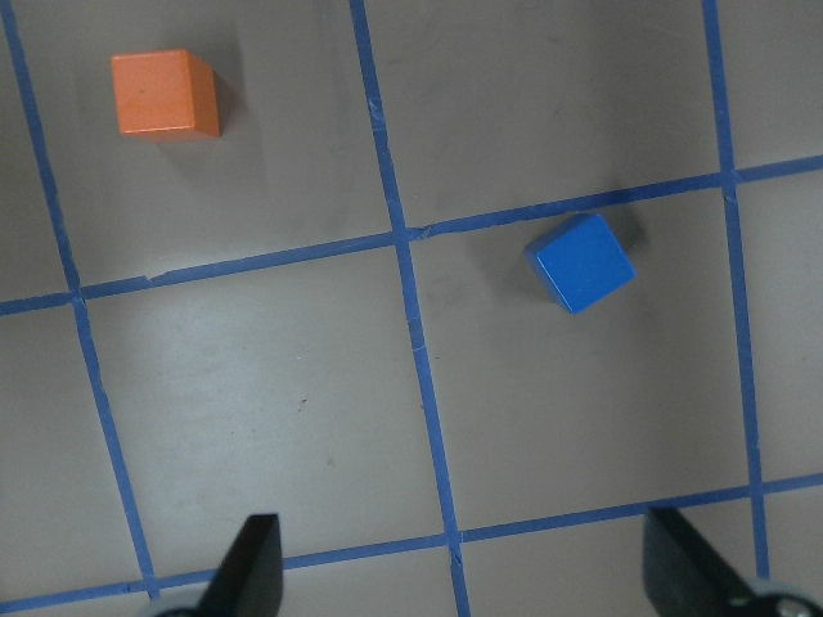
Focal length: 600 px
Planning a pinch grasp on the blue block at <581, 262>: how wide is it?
5.3 centimeters
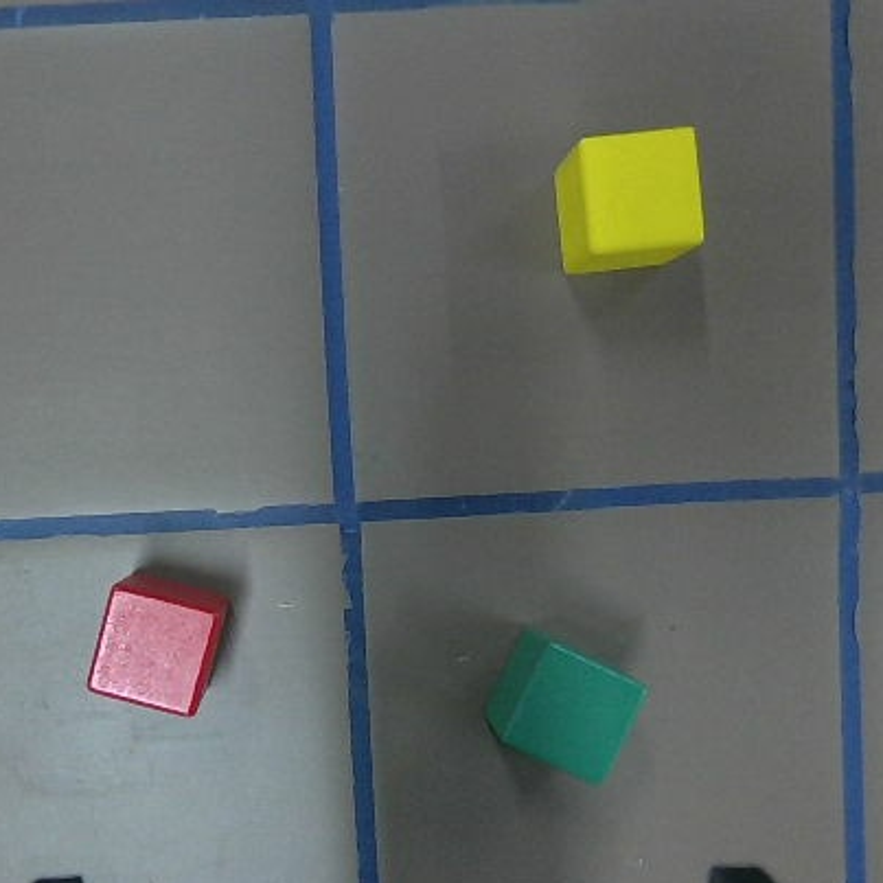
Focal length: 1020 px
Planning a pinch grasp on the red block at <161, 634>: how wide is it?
5.0 centimeters
